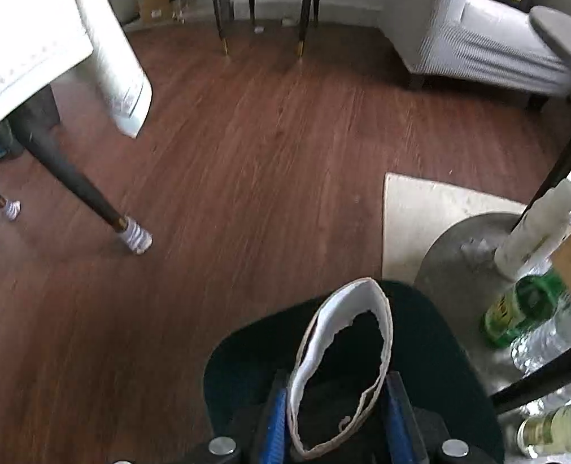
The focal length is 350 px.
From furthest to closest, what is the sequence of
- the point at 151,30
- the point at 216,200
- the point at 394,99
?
1. the point at 151,30
2. the point at 394,99
3. the point at 216,200

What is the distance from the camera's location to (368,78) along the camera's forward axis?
42.56 inches

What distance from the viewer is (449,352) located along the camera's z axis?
272 millimetres

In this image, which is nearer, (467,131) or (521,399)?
(521,399)

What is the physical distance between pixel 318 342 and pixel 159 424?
514 mm

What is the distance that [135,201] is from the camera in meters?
0.781

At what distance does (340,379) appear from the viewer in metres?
0.482

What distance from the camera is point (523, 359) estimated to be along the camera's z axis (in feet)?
1.220

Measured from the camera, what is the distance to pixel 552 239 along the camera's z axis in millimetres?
371

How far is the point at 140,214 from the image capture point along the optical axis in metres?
0.755

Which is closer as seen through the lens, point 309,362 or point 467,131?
point 309,362

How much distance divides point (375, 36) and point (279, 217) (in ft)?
3.646

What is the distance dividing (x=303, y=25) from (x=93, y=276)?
104.9 centimetres

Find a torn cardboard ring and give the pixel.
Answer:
(342, 364)

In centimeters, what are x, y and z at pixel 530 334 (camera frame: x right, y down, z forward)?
(32.1, 12.5, 35.9)

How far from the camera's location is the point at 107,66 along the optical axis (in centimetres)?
36.7

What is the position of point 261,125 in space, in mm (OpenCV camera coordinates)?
(-72, -292, 921)

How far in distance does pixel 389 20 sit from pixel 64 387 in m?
1.367

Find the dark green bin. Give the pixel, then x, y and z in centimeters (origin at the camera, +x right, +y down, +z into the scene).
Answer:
(446, 371), at (15.0, 12.8, 28.2)
